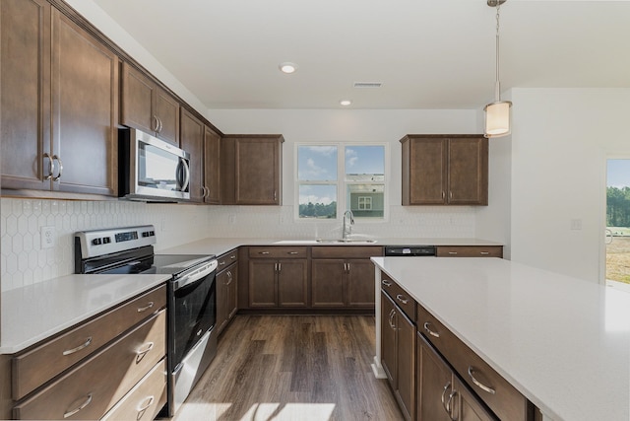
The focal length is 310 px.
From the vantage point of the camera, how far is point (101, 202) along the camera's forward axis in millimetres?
2178

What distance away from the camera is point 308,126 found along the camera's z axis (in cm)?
430

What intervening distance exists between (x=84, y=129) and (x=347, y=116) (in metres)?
3.29

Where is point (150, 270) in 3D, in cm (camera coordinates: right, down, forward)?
(-111, 40, 210)

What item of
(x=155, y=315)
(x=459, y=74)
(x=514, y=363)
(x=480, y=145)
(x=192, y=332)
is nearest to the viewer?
(x=514, y=363)

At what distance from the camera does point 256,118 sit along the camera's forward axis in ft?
14.1

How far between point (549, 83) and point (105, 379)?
4.50 m

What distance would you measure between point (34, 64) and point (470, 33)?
2706 millimetres

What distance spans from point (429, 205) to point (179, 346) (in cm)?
327

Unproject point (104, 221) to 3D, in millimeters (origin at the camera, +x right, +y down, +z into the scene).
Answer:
(-1480, 76, 2201)

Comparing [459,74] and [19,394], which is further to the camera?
[459,74]

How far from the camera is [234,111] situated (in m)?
4.31

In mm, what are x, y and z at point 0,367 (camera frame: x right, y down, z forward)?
(-927, 461, 921)

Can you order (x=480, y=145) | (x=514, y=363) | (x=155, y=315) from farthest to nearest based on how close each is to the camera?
(x=480, y=145) > (x=155, y=315) > (x=514, y=363)

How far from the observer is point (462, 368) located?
3.62ft

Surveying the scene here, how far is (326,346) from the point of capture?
2.90m

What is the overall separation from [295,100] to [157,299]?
290 centimetres

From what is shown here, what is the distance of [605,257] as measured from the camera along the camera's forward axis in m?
3.55

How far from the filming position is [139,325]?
5.24 ft

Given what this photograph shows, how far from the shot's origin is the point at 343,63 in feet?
9.49

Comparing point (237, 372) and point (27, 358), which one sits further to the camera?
point (237, 372)

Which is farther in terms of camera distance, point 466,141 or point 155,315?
point 466,141

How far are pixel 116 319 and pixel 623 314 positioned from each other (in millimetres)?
2076
